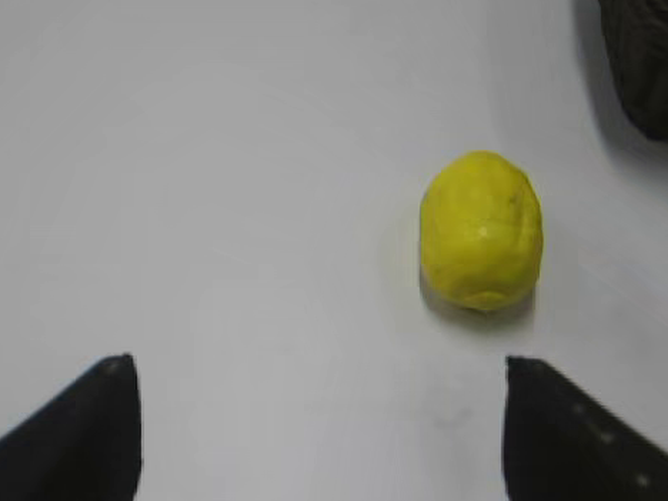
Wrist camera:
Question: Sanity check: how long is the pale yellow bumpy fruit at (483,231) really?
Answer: Approx. 76 millimeters.

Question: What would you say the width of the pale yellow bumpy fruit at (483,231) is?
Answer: Approx. 53 millimeters.

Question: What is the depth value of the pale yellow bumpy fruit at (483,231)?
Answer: Approx. 306 millimeters.

